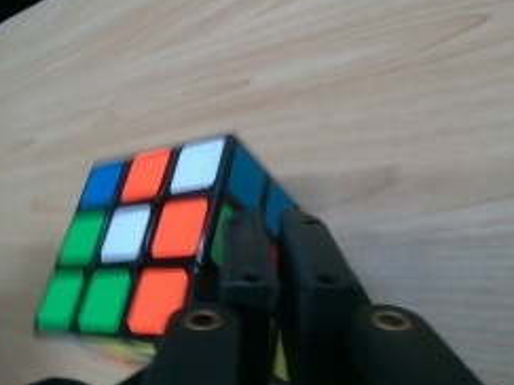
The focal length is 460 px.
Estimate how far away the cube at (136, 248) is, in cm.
11.7
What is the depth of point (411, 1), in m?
0.181
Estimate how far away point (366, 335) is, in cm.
6.8
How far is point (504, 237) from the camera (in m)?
0.122
